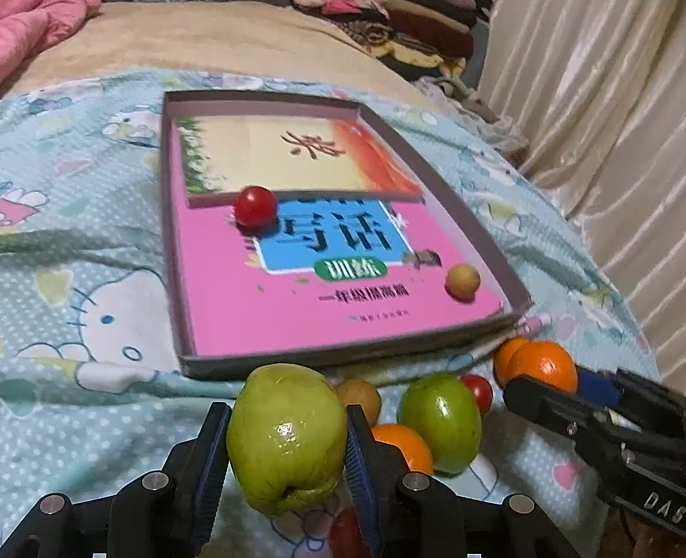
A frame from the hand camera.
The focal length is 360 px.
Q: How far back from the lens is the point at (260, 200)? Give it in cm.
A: 21.7
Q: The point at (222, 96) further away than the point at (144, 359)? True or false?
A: true
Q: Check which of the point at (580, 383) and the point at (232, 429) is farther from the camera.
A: point at (580, 383)
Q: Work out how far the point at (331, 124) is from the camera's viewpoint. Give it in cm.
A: 36.3
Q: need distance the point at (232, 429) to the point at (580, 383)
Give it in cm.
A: 17.8
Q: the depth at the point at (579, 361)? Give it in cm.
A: 27.7
